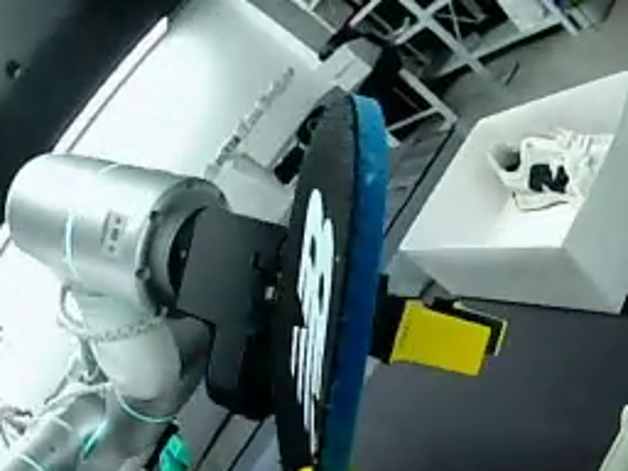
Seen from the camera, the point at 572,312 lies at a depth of 2ft.
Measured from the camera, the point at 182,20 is 15ft away.
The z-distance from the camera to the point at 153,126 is 15ft.
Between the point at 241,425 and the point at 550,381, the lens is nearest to the point at 550,381.
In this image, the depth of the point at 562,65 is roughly 9ft.
